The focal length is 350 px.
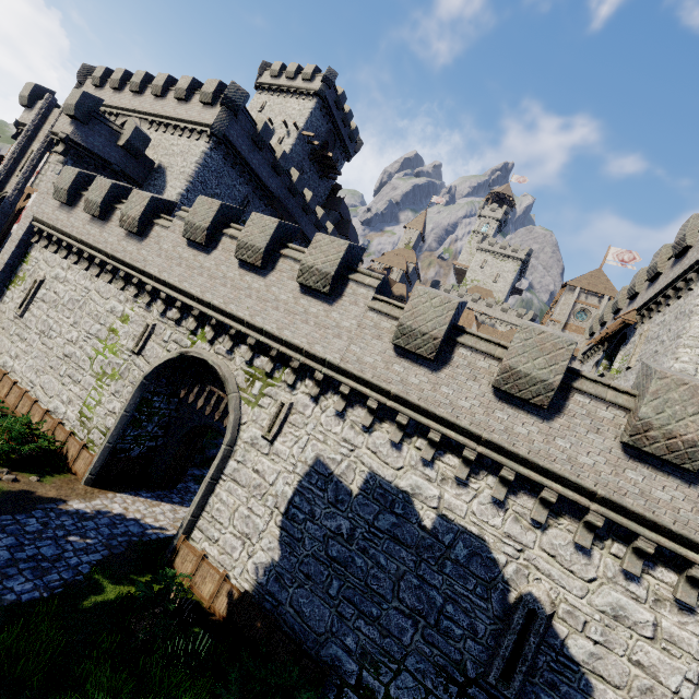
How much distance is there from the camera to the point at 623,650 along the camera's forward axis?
7.66m

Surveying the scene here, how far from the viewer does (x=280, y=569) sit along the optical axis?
10.5 m

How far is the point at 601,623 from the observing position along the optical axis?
7.89m

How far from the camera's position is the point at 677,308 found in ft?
56.1

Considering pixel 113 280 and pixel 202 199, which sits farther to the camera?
pixel 113 280

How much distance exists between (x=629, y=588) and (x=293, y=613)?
28.0 ft

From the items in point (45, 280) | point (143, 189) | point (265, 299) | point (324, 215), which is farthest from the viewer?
point (324, 215)

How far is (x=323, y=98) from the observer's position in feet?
133

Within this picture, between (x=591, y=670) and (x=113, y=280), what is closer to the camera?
(x=591, y=670)

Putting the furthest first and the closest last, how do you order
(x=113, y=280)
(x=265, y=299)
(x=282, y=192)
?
(x=282, y=192), (x=113, y=280), (x=265, y=299)

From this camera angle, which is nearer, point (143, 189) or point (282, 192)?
point (143, 189)

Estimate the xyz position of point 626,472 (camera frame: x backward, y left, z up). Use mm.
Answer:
(-8000, -6338, -2812)

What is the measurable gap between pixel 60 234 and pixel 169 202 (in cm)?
684

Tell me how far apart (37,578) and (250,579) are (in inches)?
214

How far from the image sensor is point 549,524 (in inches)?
340

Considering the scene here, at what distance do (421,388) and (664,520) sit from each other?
235 inches

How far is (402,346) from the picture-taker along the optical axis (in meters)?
10.2

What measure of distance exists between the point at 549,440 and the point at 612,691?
532 centimetres

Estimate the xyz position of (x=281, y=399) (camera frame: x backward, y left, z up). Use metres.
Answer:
(-11.70, 2.28, -1.66)

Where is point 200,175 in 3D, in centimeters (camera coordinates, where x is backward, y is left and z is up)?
(-2609, 1113, 1301)

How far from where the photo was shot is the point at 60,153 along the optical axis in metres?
24.0

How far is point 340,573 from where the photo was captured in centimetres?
992

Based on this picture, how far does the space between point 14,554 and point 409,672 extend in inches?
426
